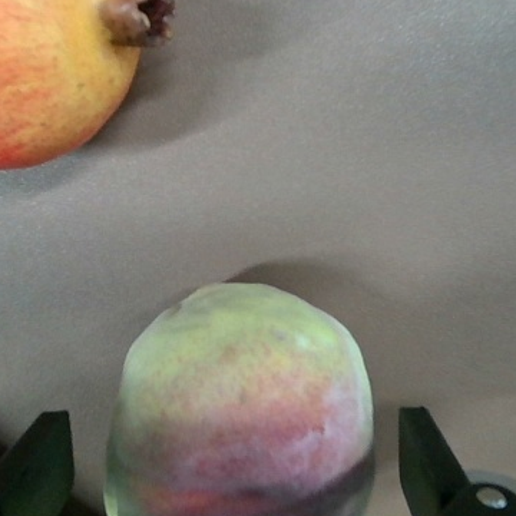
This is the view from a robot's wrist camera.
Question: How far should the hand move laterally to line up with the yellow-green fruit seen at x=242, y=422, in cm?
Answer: Roughly 0.4 centimeters right for the yellow-green fruit seen at x=242, y=422.

